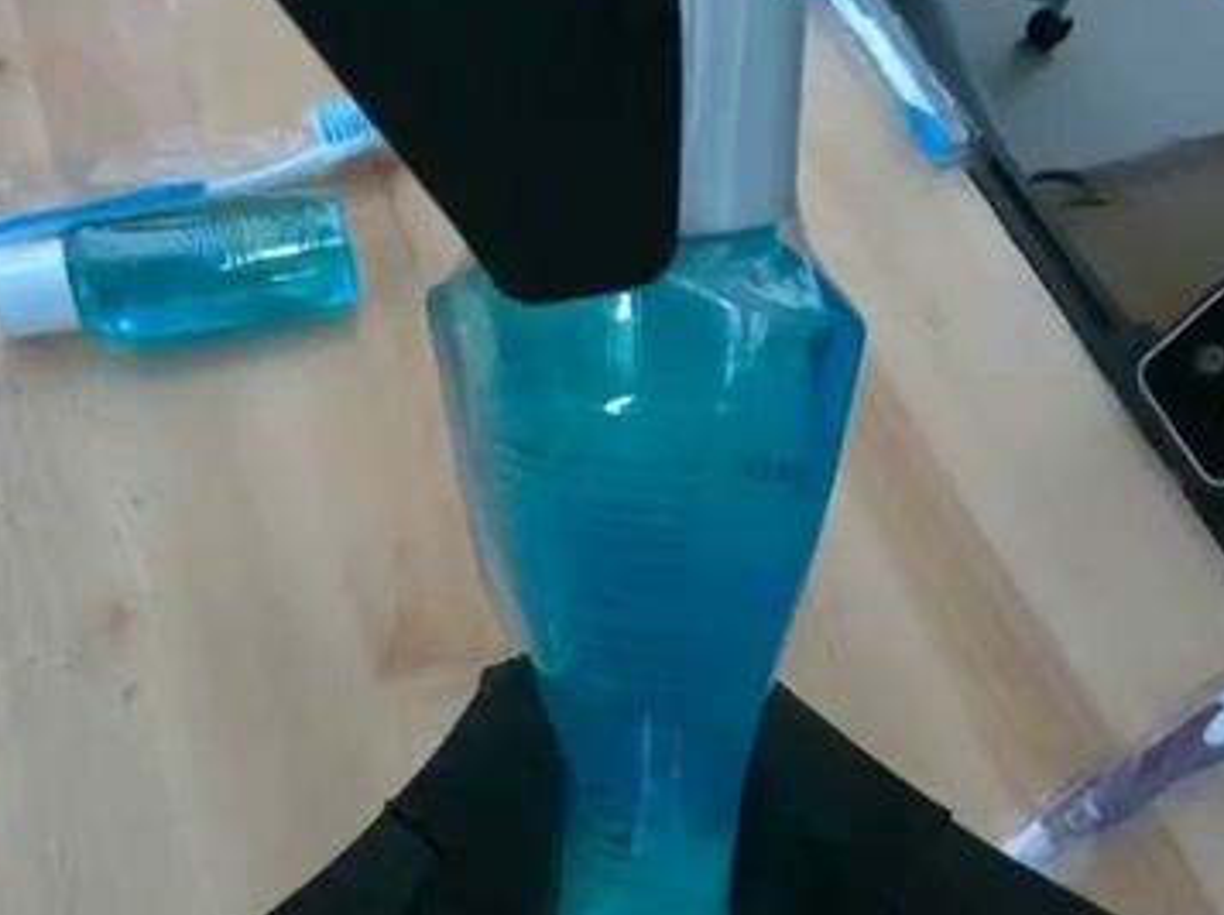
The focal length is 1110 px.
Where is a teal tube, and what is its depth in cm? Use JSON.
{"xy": [649, 618], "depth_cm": 8.2}
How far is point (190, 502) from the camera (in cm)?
26.7
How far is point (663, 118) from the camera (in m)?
0.068
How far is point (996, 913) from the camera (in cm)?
6.2
